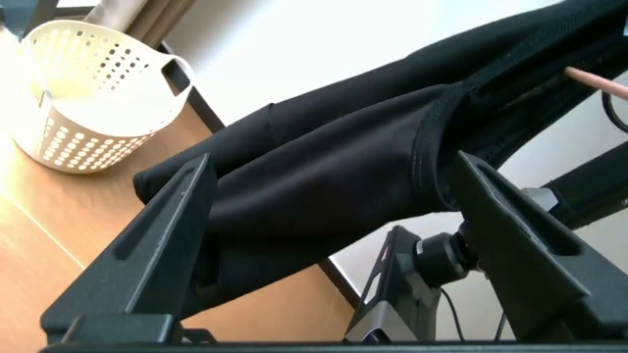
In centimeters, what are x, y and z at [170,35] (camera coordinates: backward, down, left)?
(-135.0, -60.8, 60.4)

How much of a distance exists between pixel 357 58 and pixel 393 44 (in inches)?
5.61

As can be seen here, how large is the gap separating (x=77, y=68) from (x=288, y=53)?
2.424 ft

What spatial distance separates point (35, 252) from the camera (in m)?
0.85

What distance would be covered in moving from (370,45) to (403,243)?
2.836ft

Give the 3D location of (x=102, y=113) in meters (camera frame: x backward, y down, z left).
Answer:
(-1.114, -0.227, 0.739)

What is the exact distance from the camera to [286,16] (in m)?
1.21

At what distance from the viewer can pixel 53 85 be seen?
1.00m

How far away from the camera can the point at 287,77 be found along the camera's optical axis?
133.9 centimetres

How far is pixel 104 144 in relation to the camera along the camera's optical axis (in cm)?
84.8

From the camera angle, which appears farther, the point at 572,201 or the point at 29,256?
the point at 29,256

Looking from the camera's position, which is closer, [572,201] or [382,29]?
[572,201]

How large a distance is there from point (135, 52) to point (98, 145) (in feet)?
1.18

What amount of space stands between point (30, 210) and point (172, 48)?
0.85 metres

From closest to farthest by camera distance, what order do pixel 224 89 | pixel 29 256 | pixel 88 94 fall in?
pixel 29 256, pixel 88 94, pixel 224 89

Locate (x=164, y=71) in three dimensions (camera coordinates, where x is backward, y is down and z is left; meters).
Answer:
(-1.066, -0.360, 0.496)

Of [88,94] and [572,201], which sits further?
[88,94]

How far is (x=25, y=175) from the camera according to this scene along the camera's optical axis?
905 mm

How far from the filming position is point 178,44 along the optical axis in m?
1.36

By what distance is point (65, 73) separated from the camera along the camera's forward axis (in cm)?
100.2

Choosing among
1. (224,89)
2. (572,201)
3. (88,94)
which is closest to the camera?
(572,201)

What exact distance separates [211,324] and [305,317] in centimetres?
51.6

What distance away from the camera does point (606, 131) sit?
41.60 inches
